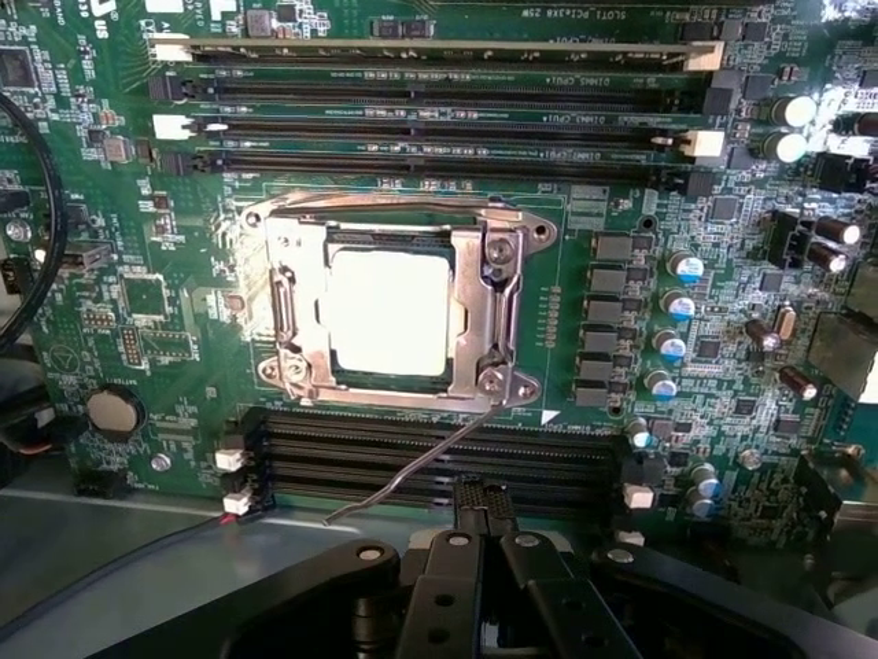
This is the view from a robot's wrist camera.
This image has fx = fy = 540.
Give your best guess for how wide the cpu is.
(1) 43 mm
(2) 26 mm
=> (1)
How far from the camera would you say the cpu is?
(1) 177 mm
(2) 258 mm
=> (1)
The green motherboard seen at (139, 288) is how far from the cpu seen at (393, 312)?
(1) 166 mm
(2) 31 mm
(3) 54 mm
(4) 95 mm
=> (4)
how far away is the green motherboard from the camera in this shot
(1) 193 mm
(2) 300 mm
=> (1)
